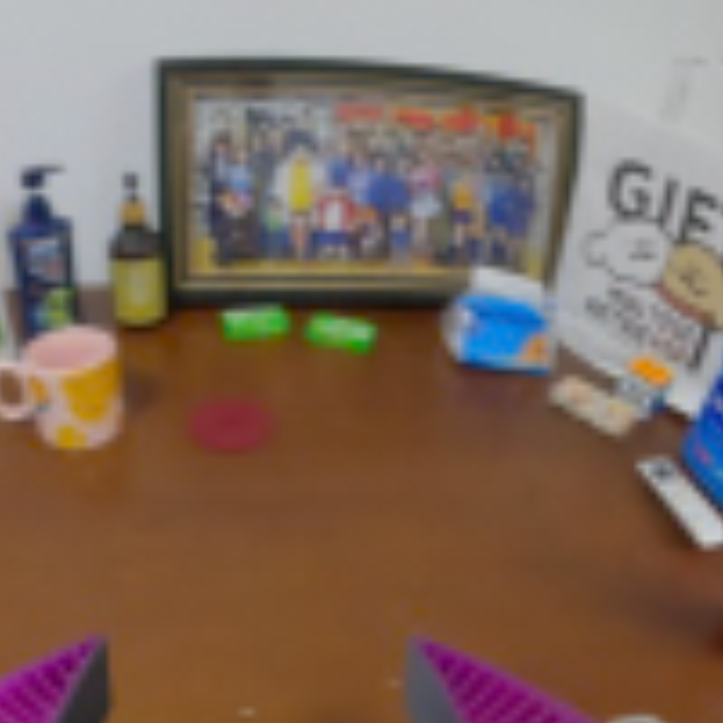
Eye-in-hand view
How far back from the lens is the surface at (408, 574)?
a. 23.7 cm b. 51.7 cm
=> b
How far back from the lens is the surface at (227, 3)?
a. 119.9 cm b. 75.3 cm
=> b
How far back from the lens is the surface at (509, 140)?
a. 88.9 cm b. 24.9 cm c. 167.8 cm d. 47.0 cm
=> a
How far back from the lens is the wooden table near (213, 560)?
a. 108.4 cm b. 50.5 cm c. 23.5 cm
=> b
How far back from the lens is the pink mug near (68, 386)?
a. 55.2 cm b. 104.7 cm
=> a
